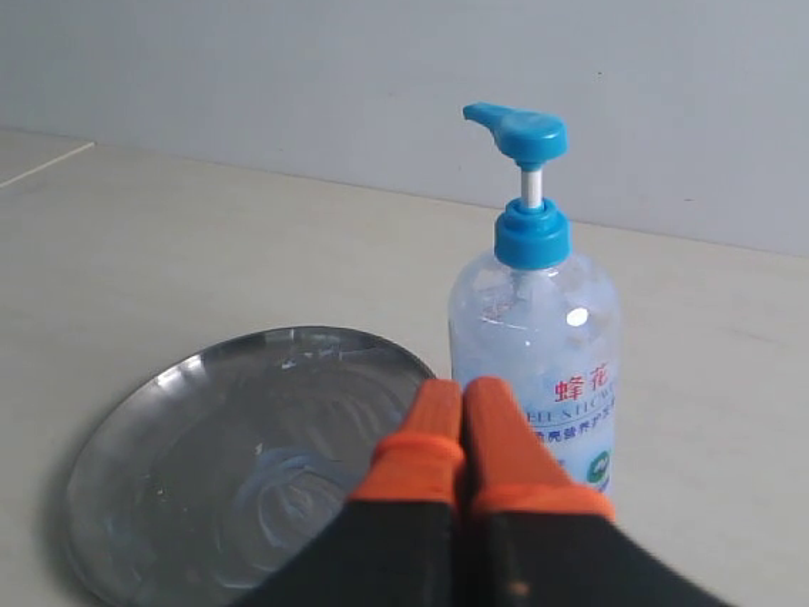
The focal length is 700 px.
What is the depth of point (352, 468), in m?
0.491
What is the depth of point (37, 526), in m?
0.463
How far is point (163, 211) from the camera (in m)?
0.836
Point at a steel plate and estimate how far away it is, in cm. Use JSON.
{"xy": [225, 463], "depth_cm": 50.3}
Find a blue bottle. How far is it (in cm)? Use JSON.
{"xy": [533, 307], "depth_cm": 33.6}
